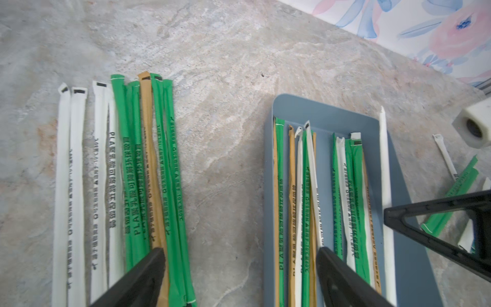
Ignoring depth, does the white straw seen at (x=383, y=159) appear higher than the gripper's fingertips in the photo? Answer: yes
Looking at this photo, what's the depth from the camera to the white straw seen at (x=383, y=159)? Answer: around 7.5 inches
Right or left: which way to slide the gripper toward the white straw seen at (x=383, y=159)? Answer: right
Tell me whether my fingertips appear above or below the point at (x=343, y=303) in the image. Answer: above
